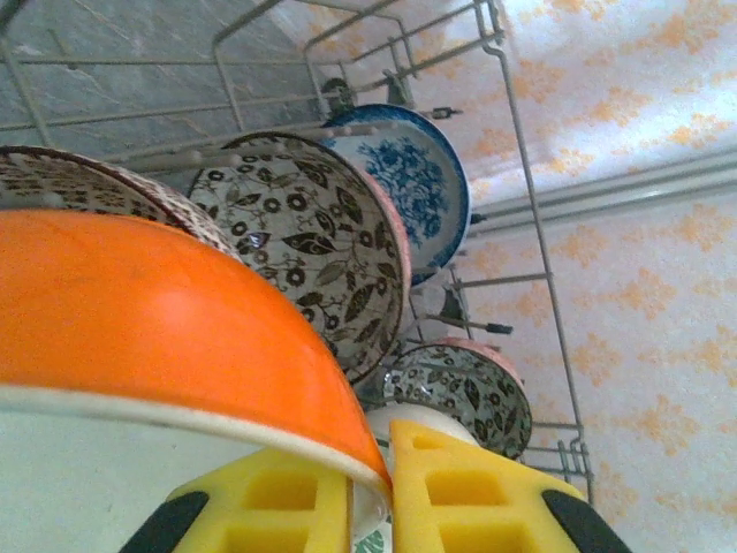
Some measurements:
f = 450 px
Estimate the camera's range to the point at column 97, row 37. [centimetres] 24.6 cm
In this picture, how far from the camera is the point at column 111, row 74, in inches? 9.8 in
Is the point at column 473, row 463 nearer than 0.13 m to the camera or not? Yes
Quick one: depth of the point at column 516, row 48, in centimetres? 38.6 cm
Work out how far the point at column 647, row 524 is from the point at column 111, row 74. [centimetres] 58.8 cm
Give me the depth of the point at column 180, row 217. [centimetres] 13.2 cm
